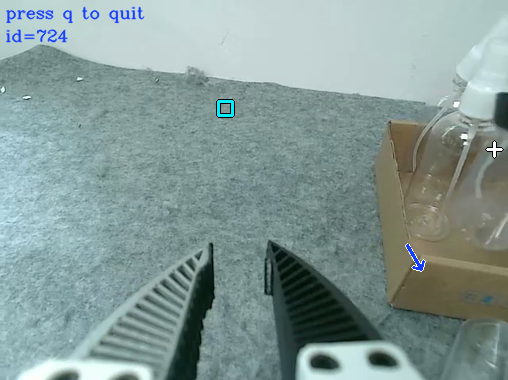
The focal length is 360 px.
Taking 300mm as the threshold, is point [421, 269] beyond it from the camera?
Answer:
nope
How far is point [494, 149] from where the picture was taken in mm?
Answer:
227mm
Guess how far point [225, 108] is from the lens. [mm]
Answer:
435mm
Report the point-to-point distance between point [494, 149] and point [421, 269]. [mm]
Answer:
93mm
